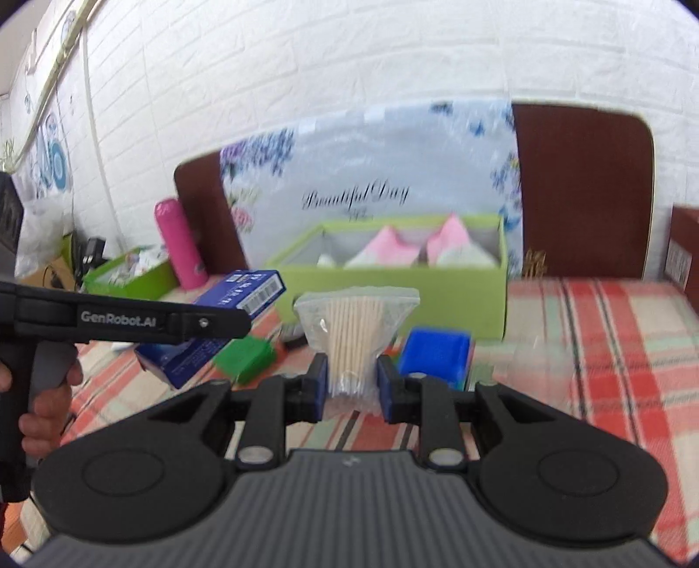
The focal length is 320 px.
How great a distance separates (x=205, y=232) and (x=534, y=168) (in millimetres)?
615

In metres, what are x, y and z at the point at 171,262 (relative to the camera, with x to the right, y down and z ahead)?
(-0.392, -0.045, 0.635)

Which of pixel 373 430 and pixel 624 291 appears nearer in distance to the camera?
pixel 373 430

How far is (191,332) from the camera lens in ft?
0.45

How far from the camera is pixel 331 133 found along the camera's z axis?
43.8cm

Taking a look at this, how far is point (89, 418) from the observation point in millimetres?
297

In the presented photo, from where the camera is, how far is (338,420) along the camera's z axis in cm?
27.2

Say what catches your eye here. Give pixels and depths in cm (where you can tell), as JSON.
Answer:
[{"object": "green block", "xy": [247, 358], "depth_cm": 34.8}, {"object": "medicine box", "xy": [224, 292]}, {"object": "blue block", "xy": [437, 354], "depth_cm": 24.7}]

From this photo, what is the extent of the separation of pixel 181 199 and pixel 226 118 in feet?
0.72

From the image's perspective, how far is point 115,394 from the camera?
339 mm

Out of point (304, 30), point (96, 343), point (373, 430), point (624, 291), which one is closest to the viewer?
point (373, 430)

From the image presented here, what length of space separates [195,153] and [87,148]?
570mm

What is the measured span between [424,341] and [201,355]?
0.18 m

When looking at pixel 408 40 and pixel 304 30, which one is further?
pixel 304 30

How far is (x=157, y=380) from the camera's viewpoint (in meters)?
0.36

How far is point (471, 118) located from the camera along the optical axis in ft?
1.18

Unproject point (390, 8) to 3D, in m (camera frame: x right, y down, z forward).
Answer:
(0.057, -0.387, 0.334)

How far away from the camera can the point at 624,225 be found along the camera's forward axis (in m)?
0.33
